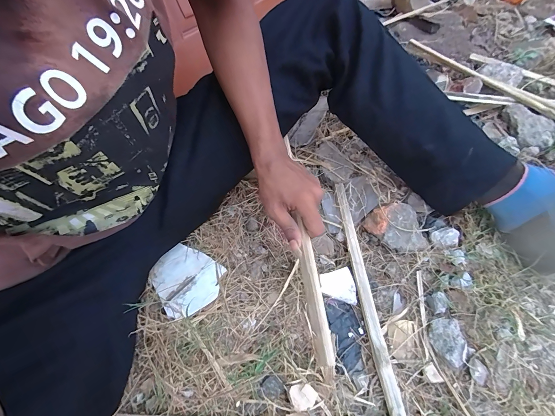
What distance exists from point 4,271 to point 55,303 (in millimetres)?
65

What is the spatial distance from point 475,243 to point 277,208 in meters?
0.310

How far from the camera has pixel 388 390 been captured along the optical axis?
1.056 ft

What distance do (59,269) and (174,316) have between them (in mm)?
150

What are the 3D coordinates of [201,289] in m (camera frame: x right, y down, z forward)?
(-0.109, 0.118, 0.399)

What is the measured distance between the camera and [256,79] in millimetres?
344

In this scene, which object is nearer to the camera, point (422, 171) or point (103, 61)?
point (103, 61)

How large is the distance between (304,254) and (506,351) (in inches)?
11.20

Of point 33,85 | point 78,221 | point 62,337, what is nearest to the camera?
point 33,85

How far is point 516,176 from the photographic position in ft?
1.255

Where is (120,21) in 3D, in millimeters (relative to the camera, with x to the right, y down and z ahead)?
(-110, -131, 193)

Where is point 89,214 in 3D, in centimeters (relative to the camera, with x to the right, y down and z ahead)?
(-20.5, 0.7, 30.1)

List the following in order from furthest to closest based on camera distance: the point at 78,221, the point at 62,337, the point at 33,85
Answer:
the point at 78,221, the point at 62,337, the point at 33,85

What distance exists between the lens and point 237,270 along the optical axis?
423 millimetres

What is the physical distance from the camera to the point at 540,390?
1.083 ft

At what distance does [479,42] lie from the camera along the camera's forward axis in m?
0.728

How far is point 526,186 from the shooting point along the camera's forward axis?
1.258ft

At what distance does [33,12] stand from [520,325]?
1.887 feet

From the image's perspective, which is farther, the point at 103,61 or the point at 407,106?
the point at 407,106

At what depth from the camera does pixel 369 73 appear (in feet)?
1.303

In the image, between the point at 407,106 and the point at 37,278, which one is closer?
the point at 37,278

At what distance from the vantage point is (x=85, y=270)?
298 mm

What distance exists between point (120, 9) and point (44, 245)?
22.0 cm
